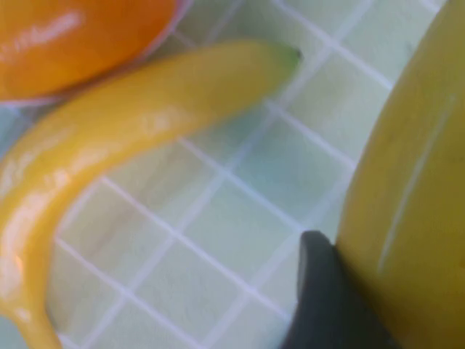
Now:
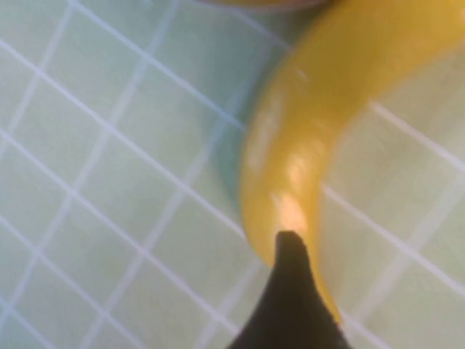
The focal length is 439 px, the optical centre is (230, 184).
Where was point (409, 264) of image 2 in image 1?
[128, 306]
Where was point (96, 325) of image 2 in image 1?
out of view
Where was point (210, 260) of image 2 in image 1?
out of view
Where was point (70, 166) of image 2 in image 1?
out of view
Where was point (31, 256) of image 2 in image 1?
out of view
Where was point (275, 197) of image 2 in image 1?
out of view
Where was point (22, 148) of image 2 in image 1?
out of view
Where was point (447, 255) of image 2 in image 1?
[157, 298]
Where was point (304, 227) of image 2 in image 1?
[31, 279]
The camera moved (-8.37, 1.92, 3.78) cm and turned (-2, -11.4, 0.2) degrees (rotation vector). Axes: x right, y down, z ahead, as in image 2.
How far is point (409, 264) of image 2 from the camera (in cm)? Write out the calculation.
In image 1: (128, 306)
Lens distortion: small
Corrected for the turn = (128, 306) rotated by (2, 11.4, -0.2) degrees = (218, 287)
Parallax in x = 218 - 409 = -191 px
Pixels from centre = 218 - 230 = -12 px
Depth = (focal length · move right - pixels from centre · move ahead) / parallax = (439 · (-8.37) - (-12) · 3.78) / (-191) = (-3674.43 - (-45.36)) / (-191) = -3629.07 / (-191) = 19.0 cm
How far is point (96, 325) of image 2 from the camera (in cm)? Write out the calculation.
In image 1: out of view, so can't triangulate
Estimated depth ≈ 24.3 cm
